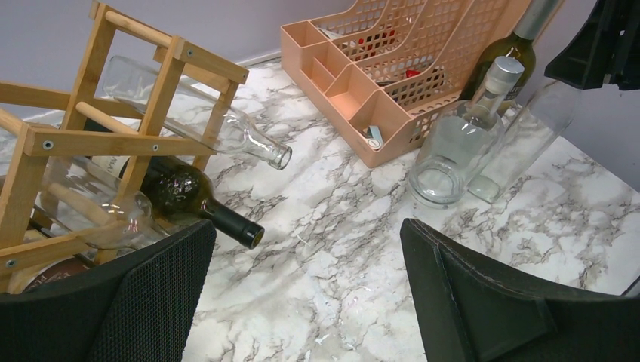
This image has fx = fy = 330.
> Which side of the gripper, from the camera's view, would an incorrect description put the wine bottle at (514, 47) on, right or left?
left
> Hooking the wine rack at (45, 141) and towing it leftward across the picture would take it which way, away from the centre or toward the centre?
away from the centre
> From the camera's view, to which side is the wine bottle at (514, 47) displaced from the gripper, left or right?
right
